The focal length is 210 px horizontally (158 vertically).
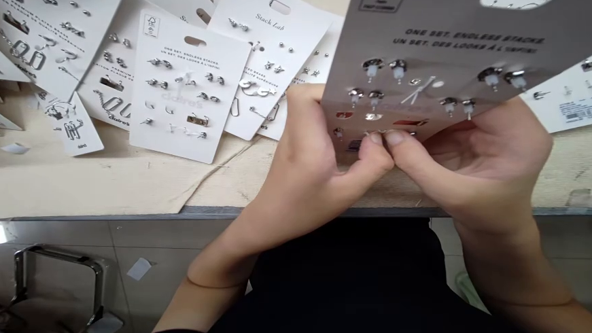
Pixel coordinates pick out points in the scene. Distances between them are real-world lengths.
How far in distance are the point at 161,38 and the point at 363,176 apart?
17.3 centimetres

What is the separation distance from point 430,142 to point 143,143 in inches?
8.93

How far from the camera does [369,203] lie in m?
0.201

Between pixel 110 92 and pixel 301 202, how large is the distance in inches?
7.36

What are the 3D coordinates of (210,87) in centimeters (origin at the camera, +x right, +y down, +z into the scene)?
(-6.3, -7.7, 15.0)

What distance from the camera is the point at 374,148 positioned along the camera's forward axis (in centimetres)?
11.9

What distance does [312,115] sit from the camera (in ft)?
0.310

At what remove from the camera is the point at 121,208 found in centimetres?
22.9

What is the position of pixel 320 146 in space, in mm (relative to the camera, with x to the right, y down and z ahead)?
(12, -13, 101)

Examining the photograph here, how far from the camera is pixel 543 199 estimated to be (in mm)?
185

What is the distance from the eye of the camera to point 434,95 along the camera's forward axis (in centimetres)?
8.2

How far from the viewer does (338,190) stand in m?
0.122

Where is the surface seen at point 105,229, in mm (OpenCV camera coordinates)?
(-1040, 452, 1245)

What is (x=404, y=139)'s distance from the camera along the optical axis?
4.65 inches

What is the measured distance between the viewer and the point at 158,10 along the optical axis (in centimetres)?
11.9
